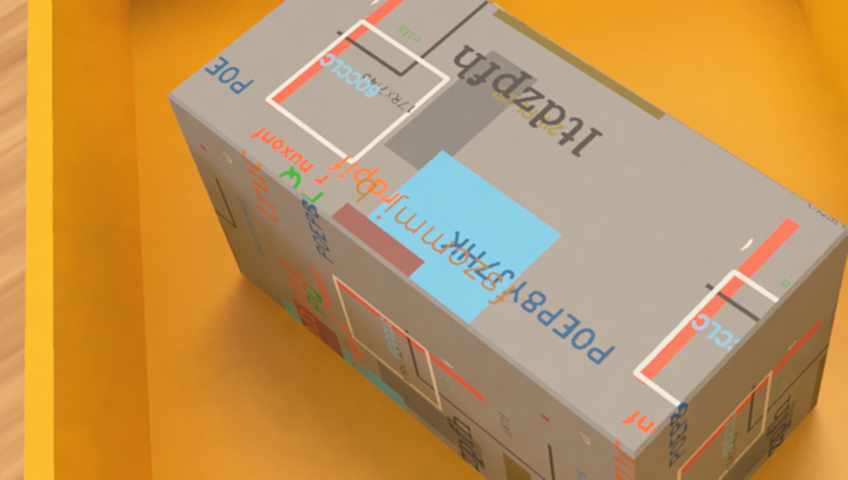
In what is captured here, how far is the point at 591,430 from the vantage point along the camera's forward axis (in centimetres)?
26.7

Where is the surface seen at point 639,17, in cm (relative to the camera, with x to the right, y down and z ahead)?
(6.1, -6.3, 41.5)

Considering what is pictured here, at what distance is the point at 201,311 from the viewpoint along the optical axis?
37.8 cm

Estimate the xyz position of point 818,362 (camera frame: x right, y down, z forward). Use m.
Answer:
(0.086, 0.027, 0.320)

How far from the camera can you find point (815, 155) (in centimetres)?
38.1

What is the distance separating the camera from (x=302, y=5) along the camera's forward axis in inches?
13.08

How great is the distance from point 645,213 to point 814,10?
0.441 ft

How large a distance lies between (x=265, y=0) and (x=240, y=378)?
128 millimetres

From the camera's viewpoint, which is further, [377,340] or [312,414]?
[312,414]

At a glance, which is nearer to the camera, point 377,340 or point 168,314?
point 377,340

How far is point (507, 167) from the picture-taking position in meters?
0.300

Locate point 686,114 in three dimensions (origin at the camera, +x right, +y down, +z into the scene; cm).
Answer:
(7.0, -3.4, 39.4)

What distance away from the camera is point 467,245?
29.0 centimetres

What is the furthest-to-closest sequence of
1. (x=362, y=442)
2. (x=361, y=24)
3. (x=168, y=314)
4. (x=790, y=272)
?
(x=168, y=314) > (x=362, y=442) > (x=361, y=24) > (x=790, y=272)

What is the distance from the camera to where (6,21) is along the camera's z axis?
45.0 cm

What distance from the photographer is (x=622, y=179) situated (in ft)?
0.966

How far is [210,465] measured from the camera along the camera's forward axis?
0.353 metres

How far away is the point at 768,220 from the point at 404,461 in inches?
4.33

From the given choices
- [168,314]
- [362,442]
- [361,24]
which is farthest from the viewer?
[168,314]

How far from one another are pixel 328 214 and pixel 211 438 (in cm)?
8.5

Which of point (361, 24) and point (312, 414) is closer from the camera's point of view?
point (361, 24)

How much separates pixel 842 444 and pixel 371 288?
0.116 meters

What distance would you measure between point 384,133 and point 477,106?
2.0 centimetres
